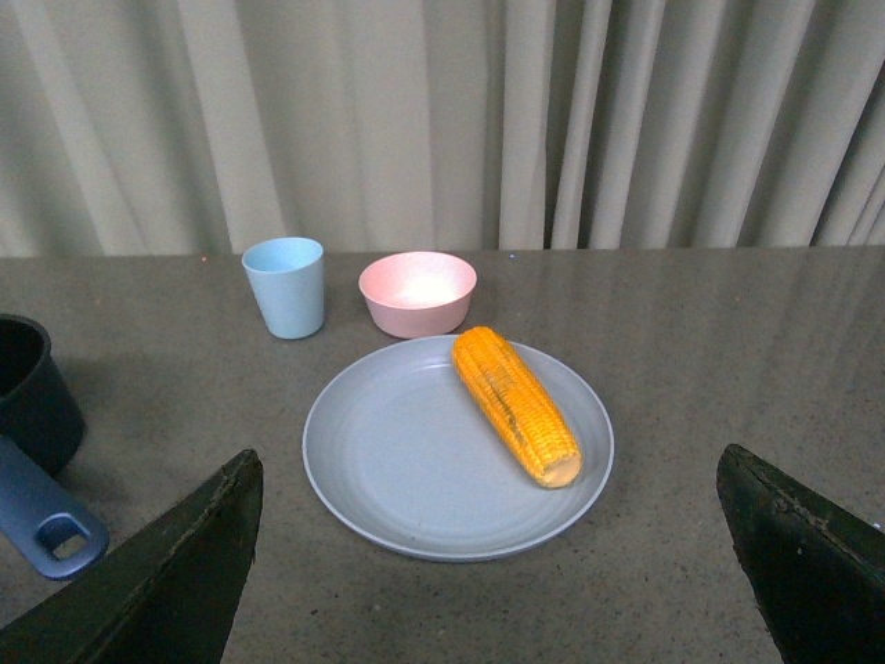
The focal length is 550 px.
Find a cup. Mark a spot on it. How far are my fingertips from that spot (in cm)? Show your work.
Where the fingertips would meet: at (486, 462), depth ≈ 10.0 cm
Cup: at (291, 287), depth ≈ 51.1 cm
Ahead = object depth − fingertip depth = 51.1 − 10.0 = 41.1 cm
Right of the fingertips ≈ -14.9 cm
Down from the fingertips ≈ -7.0 cm
Straight-line distance = √(ahead² + right² + down²) = √(41.1² + (-14.9)² + (-7.0)²) = 44.3 cm
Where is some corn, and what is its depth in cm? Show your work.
Location: (505, 388)
Opposite edges: (493, 424), (544, 388)
Span in pixels = √((544 − 493)² + (424 − 388)²) = 62 px
Physical span ≈ 4.6 cm
Distance = focal length × physical span ÷ span in pixels = 550 × 4.6 ÷ 62 = 40.8 cm
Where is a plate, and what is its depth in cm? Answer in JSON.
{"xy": [407, 462], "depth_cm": 40.9}
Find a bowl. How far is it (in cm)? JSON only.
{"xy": [416, 291], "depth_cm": 60.9}
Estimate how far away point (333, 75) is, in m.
0.62
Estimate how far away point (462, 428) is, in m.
0.44
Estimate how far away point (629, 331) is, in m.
0.56
